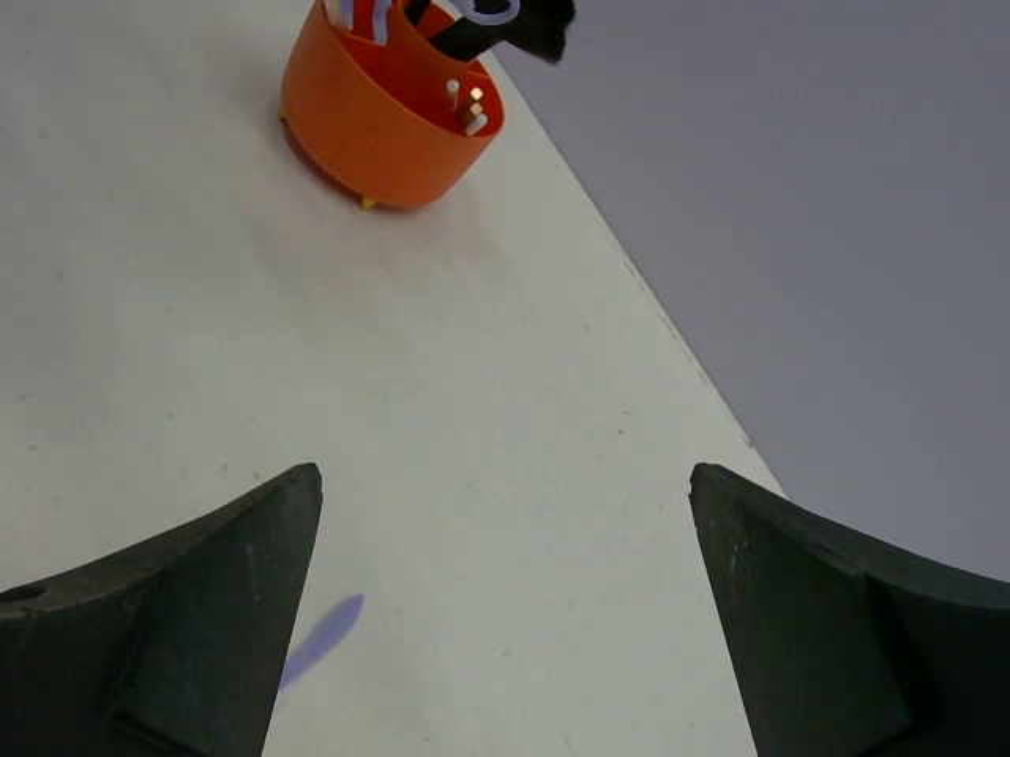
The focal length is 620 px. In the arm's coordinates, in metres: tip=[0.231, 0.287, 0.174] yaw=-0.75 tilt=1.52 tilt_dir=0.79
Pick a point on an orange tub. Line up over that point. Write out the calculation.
Orange tub: at (366, 109)
Going straight down, the gripper lands at: (241, 657)
Gap right in the image ≈ -0.029 m, ignoring height (the point only appears right of the landing spot because of the viewpoint)
Gap up in the image ≈ 0.307 m
Image right, in the arm's axes = (cos(yaw), sin(yaw)) = (cos(-0.75), sin(-0.75)) = (0.732, -0.682)
Image up, in the arm's axes = (-sin(yaw), cos(yaw)) = (0.682, 0.732)
Move = gap right * image right + gap up * image up = -0.029 * (0.732, -0.682) + 0.307 * (0.682, 0.732) = (0.188, 0.245) m
Goal = tip + move = (0.231, 0.287) + (0.188, 0.245) = (0.419, 0.532) m
Length of the move = sqrt(0.188^2 + 0.245^2) = 0.309 m
Already lined up (within 0.02 m)? 0.309 >= 0.02, so no
